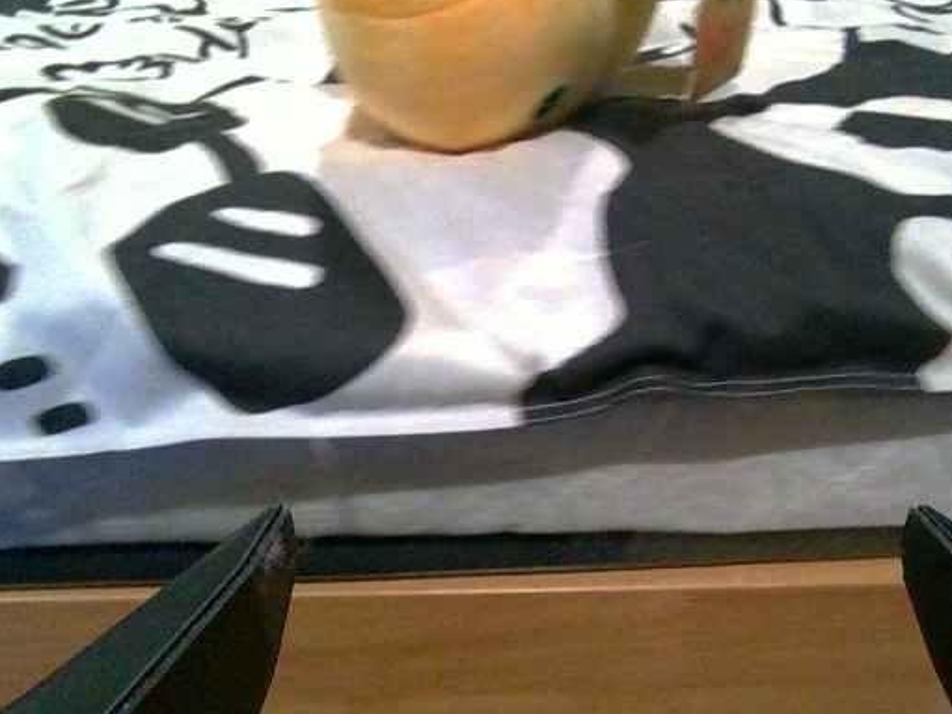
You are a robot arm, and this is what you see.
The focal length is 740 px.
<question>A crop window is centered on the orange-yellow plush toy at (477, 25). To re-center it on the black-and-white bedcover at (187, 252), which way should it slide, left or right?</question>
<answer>Left.</answer>
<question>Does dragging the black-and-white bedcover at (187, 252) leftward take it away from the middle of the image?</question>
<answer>Yes.</answer>
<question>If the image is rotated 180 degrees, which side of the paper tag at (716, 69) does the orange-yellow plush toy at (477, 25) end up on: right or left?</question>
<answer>Right.</answer>
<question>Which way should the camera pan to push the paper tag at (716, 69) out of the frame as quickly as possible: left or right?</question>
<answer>Left.</answer>
